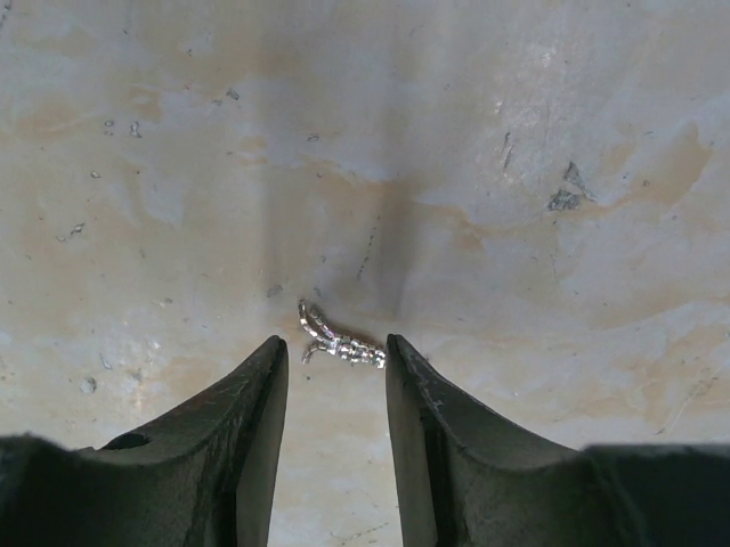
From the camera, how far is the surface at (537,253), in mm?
The camera sees the surface at (537,253) at a depth of 141 millimeters.
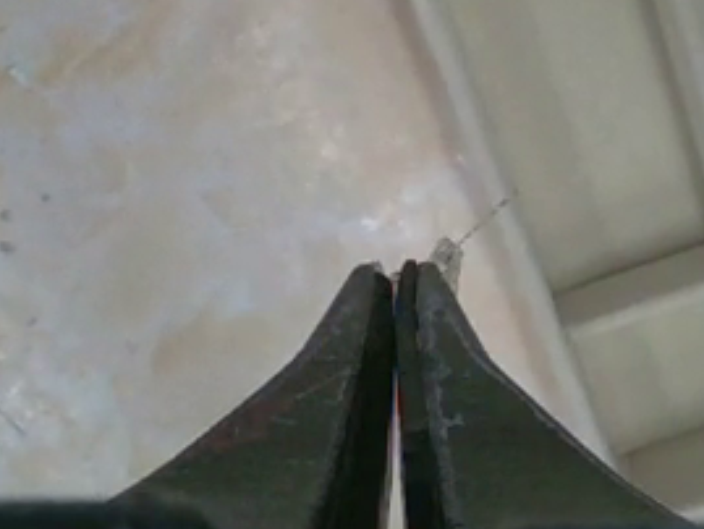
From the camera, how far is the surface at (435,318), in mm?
The camera sees the surface at (435,318) at a depth of 122 millimeters.
